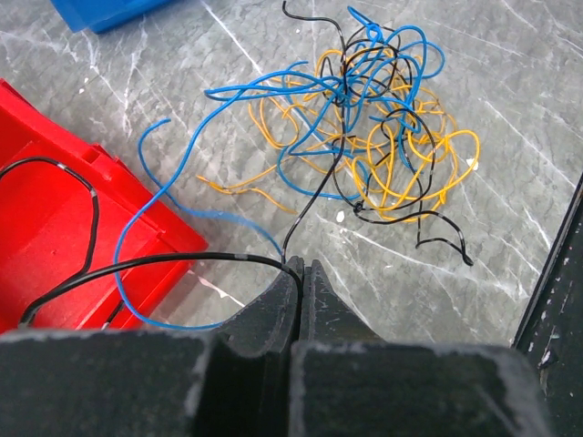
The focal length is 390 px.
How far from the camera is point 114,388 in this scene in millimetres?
33

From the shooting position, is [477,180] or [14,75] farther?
[14,75]

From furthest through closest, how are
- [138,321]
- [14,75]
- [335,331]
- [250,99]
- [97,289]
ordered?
[14,75] → [250,99] → [97,289] → [138,321] → [335,331]

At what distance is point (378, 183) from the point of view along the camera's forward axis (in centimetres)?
27.6

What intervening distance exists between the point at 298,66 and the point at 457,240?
0.604 ft

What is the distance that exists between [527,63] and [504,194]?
0.126 m

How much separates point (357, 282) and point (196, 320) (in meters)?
0.104

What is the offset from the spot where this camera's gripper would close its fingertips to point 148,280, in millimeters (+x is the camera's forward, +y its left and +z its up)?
(73, 85, -16)

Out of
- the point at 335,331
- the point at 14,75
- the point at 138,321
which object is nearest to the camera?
the point at 335,331

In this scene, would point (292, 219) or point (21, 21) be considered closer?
point (292, 219)

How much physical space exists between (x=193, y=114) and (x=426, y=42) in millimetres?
200

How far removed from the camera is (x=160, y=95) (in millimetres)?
315

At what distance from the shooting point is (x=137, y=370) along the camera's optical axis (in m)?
0.033

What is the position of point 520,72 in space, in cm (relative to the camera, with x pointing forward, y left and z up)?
(30.5, -18.7, 12.0)

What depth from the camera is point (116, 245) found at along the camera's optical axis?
10.53 inches

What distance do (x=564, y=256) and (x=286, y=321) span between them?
0.802 feet

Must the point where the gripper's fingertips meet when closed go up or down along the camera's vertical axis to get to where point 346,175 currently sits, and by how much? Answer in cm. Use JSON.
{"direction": "up", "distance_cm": 4.9}

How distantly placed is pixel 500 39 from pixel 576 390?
10.76 inches

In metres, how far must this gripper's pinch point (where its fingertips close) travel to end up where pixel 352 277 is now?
0.111

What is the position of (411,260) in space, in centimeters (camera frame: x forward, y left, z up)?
(25.4, -7.9, -2.8)

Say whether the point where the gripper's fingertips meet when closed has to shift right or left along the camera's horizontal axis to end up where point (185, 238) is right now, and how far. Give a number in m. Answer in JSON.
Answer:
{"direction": "left", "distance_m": 0.066}

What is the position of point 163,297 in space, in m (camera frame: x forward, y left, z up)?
(0.232, 0.073, -0.045)

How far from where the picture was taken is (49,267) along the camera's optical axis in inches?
10.51

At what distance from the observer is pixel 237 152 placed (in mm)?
292

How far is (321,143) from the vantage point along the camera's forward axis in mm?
291

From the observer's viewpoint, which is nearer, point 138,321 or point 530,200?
point 138,321

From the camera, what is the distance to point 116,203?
0.919ft
